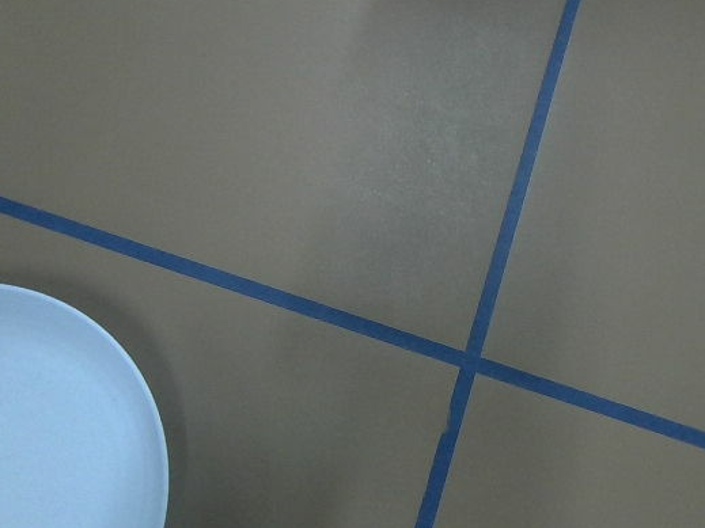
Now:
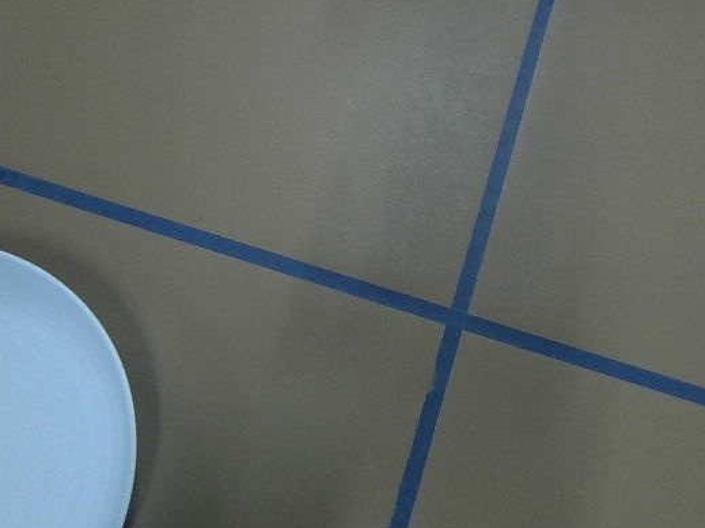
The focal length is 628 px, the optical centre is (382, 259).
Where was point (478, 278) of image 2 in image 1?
[491, 323]
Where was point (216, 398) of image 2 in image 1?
[241, 436]
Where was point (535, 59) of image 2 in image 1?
[546, 112]
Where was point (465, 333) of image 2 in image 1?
[478, 375]
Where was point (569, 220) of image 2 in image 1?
[577, 268]
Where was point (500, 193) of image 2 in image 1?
[512, 241]
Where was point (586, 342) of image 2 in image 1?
[592, 386]
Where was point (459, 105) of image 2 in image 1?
[474, 155]
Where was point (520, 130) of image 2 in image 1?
[531, 181]
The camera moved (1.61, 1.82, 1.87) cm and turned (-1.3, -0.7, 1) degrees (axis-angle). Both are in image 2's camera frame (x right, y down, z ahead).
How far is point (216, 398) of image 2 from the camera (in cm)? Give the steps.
Same point in image 1: (241, 436)
Lens distortion: small
With the camera's turn undone = (241, 436) rotated by (1.3, 0.7, -1) degrees = (253, 423)
Parallax in x = 253 − 216 = 37 px
Pixels from centre = 253 − 382 = -129 px
Depth = (focal length × move right − pixels from centre × move ahead) / parallax = (628 × 1.61 − (-129) × 1.87) / 37 = (1011.08 − (-241.23)) / 37 = 1252.31 / 37 = 33.8 cm
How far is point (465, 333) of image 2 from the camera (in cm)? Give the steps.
Same point in image 1: (478, 375)
Lens distortion: small
With the camera's turn undone = (478, 375) rotated by (1.3, 0.7, -1) degrees = (487, 359)
Parallax in y = 359 − 333 = 26 px
Pixels from centre = 359 − 259 = 100 px
Depth = (focal length × move down − pixels from centre × move ahead) / parallax = (628 × 1.82 − 100 × 1.87) / 26 = (1142.96 − 187) / 26 = 955.96 / 26 = 36.8 cm
